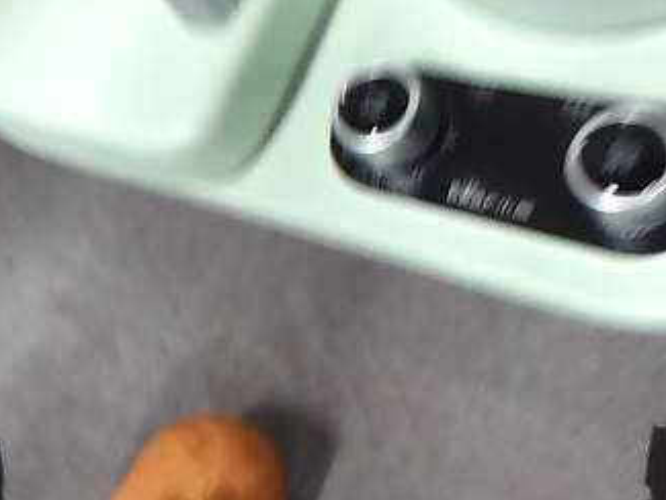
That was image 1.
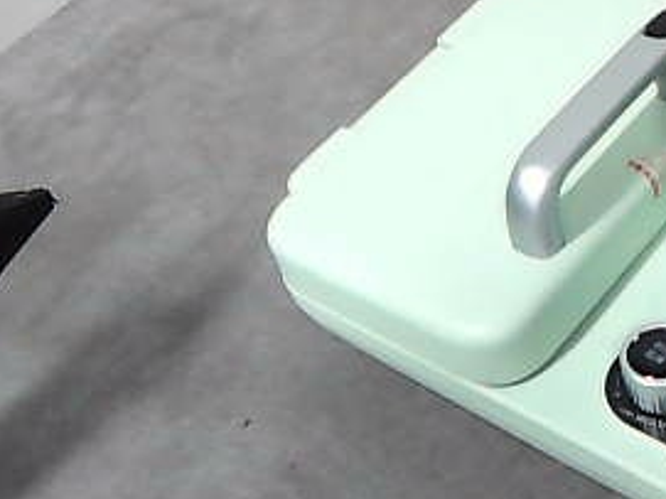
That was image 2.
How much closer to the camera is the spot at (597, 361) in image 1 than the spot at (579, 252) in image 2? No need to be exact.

140 mm

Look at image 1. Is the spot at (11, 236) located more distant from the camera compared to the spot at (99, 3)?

yes

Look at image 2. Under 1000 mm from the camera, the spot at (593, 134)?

yes

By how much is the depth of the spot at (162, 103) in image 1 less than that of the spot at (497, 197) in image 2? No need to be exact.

160 mm

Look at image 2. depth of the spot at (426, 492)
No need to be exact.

about 509 mm

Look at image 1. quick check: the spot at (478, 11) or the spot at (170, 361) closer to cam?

the spot at (478, 11)

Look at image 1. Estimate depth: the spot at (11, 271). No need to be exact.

about 460 mm

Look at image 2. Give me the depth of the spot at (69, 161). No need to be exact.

about 809 mm

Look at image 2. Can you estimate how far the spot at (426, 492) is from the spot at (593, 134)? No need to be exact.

about 182 mm

